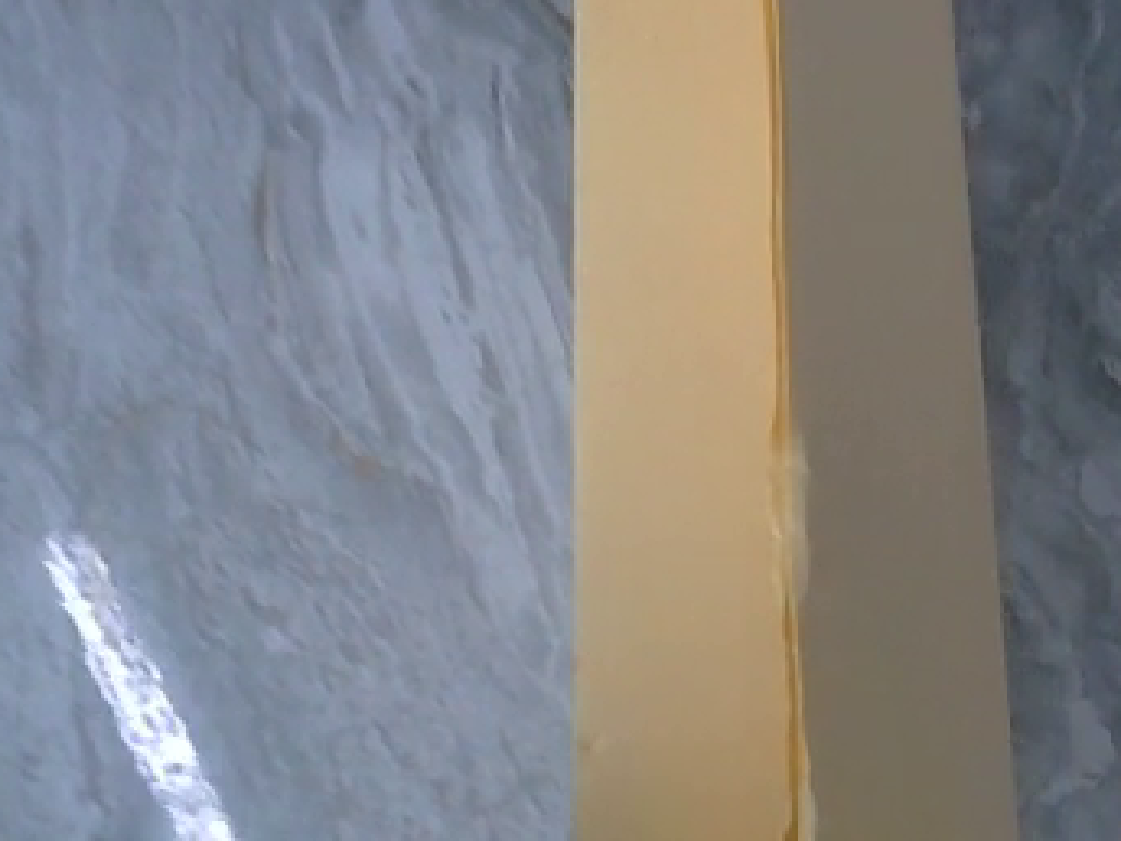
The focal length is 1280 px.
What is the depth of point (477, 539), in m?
0.25
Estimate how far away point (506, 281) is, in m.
0.26
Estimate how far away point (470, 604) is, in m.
0.25
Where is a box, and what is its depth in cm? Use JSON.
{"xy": [783, 366], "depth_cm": 12.0}
